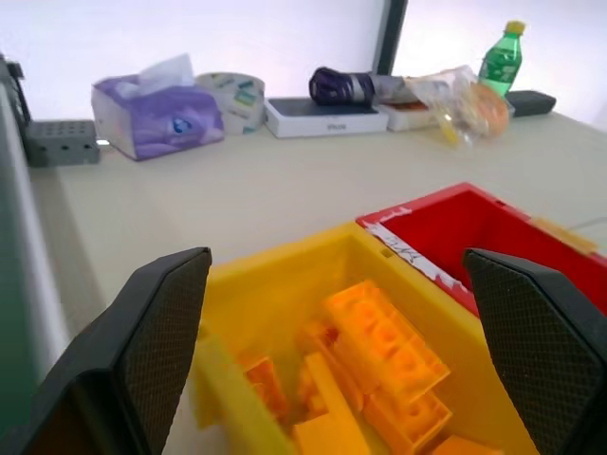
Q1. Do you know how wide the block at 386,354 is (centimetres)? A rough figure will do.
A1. Something like 4 cm.

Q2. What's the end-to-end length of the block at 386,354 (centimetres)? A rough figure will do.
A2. 7 cm or so.

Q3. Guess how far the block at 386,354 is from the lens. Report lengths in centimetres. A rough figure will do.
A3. Its depth is about 19 cm.

